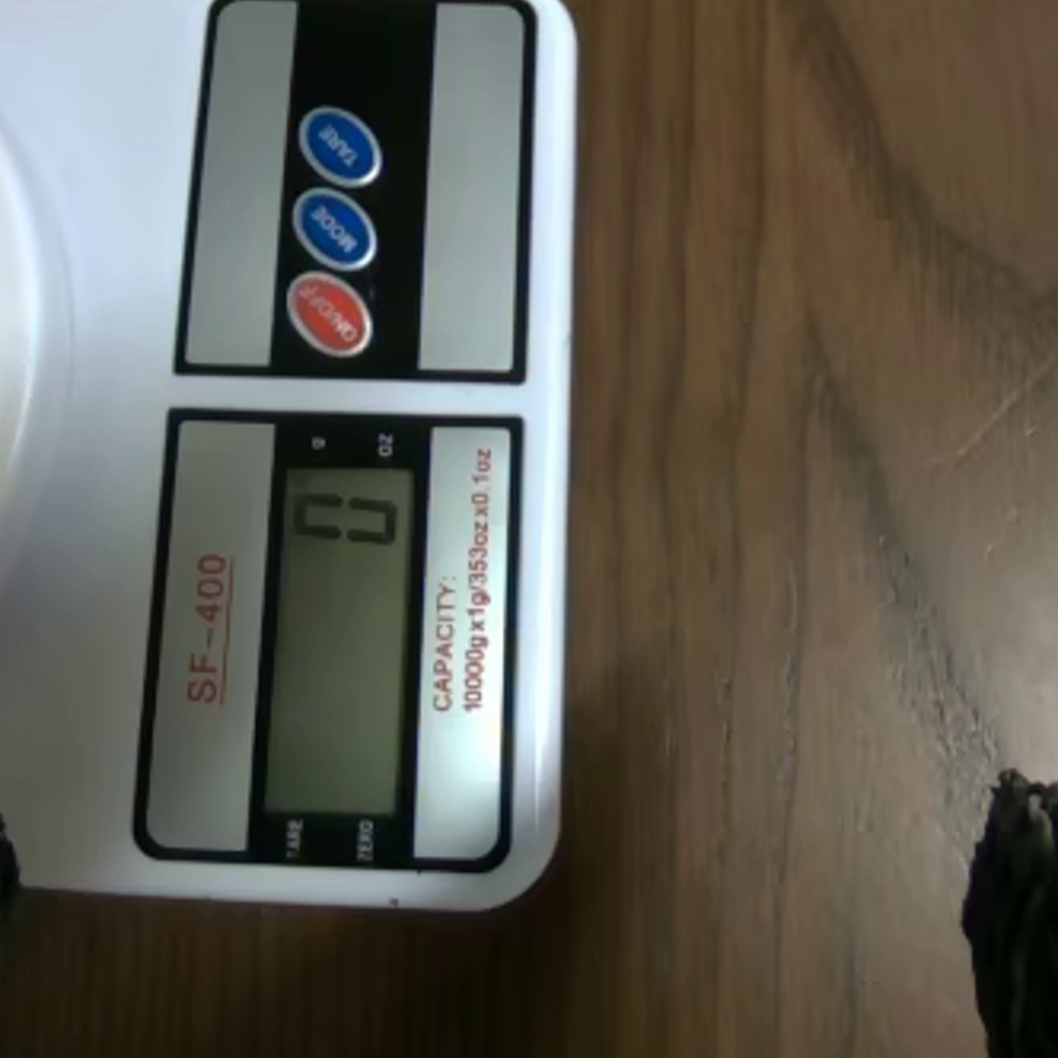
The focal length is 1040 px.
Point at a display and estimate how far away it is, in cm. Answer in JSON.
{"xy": [345, 521], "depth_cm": 16.1}
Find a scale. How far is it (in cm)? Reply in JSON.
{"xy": [183, 600], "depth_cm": 15.9}
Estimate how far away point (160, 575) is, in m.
0.160
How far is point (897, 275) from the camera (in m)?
0.174
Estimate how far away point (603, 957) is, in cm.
16.2
